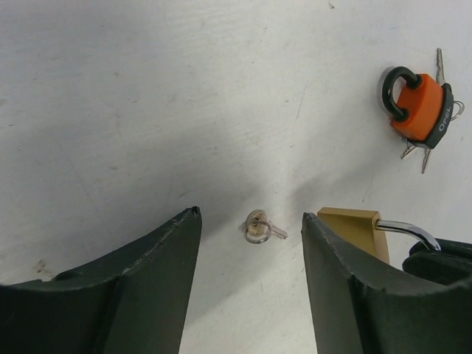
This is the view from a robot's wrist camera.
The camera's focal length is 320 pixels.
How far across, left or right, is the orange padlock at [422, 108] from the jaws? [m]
0.117 m to the right
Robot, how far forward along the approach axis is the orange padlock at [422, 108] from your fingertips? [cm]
roughly 10.0 cm
